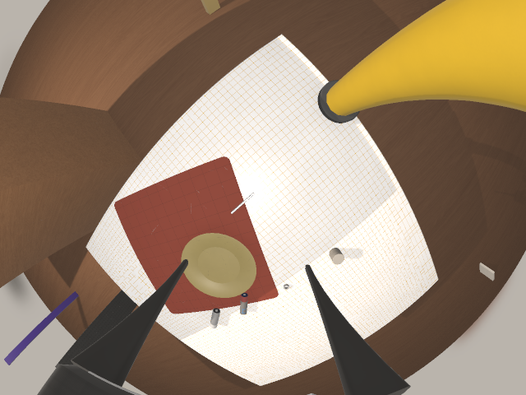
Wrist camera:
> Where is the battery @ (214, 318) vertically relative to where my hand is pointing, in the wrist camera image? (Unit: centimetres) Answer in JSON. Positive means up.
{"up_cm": -33.3}
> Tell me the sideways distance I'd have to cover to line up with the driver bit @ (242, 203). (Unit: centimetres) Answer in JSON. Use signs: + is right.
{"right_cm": -2.6}
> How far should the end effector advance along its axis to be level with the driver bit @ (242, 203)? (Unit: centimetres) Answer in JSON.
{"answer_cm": 26.5}
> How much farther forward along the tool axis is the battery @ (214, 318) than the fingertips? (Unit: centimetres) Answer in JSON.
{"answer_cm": 24.8}
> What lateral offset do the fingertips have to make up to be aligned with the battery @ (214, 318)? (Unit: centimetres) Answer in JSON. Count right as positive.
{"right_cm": -11.4}
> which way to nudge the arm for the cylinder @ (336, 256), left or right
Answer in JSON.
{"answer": "right"}
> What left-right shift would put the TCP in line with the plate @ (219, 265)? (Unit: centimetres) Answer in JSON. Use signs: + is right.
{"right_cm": -8.8}
